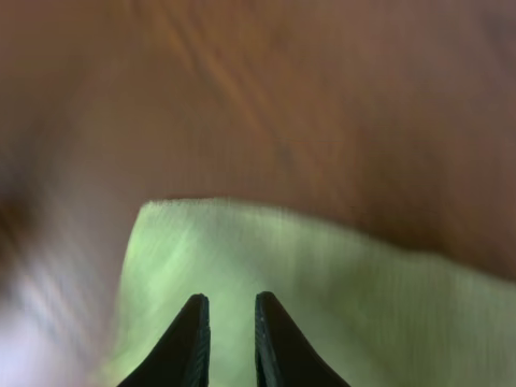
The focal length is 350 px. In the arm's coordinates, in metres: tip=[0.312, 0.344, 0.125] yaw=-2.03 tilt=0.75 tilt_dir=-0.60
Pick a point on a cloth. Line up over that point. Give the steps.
Cloth: at (411, 321)
Going straight down, the gripper lands at: (200, 311)
Error right in the image ~ 0.145 m
Error up in the image ~ -0.006 m
Image right, in the arm's axes = (cos(yaw), sin(yaw)) = (cos(-2.03), sin(-2.03)) = (-0.443, -0.896)
Image up, in the arm's axes = (-sin(yaw), cos(yaw)) = (0.896, -0.443)
Move = error right * image right + error up * image up = 0.145 * (-0.443, -0.896) + (-0.006) * (0.896, -0.443) = (-0.070, -0.127) m
Target = tip + move = (0.312, 0.344) + (-0.070, -0.127) = (0.242, 0.217) m
Length of the move = sqrt((-0.070)**2 + (-0.127)**2) = 0.145 m
Already lined up (within 0.02 m)? 0.145 >= 0.02, so no
